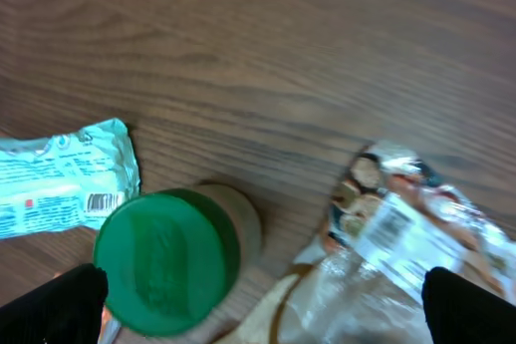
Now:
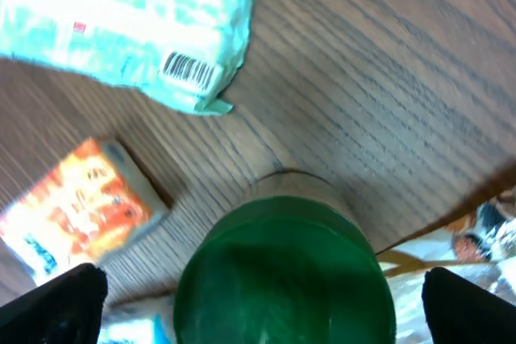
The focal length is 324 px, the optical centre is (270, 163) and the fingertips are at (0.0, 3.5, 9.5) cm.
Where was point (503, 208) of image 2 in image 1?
[339, 205]
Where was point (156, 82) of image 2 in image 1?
[86, 218]
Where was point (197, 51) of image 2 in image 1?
[103, 188]
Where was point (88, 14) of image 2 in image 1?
[31, 192]
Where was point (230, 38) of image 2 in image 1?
[121, 171]
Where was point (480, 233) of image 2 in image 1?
[332, 229]
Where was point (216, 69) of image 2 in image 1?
[119, 195]
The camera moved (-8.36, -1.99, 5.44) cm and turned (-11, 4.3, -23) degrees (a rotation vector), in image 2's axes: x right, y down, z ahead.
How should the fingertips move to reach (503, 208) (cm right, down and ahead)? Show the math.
Match in image 1: (339, 205)
Lens distortion: small
Without the rotation = (339, 205) rotated by (11, -4.3, 23) degrees = (305, 162)
Parallax in x = 305 - 503 = -198 px
Pixels from centre = 305 - 270 = 35 px
Depth = (focal length × move right - pixels from centre × move ahead) / parallax = (324 × (-8.36) - 35 × 5.44) / (-198) = (-2708.64 - 190.4) / (-198) = -2899.04 / (-198) = 14.6 cm
Right of the camera = (x - centre x) × depth / focal length = (503 - 270) × 14.6 / 324 = 10.5 cm
Down from the camera = (y - centre y) × depth / focal length = (208 - 163) × 14.6 / 324 = 2.0 cm
Offset = (right, down, depth) - fingertips = (10.5, 2.0, 14.6) - (0.0, 3.5, 9.5) = (10.5, -1.5, 5.1) cm
Between the fingers? no
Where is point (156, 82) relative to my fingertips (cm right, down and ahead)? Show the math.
Match in image 1: (86, 218)
Lens distortion: small
Without the rotation = (86, 218) rotated by (11, -4.3, 23) degrees = (56, 73)
Parallax in x = 56 - 156 = -100 px
Pixels from centre = 56 - 270 = -214 px
Depth = (focal length × move right - pixels from centre × move ahead) / parallax = (324 × (-8.36) - (-214) × 5.44) / (-100) = (-2708.64 - (-1164.16)) / (-100) = -1544.48 / (-100) = 15.4 cm
Right of the camera = (x - centre x) × depth / focal length = (156 - 270) × 15.4 / 324 = -5.4 cm
Down from the camera = (y - centre y) × depth / focal length = (82 - 163) × 15.4 / 324 = -3.9 cm
Offset = (right, down, depth) - fingertips = (-5.4, -3.9, 15.4) - (0.0, 3.5, 9.5) = (-5.4, -7.4, 5.9) cm
Between the fingers? no
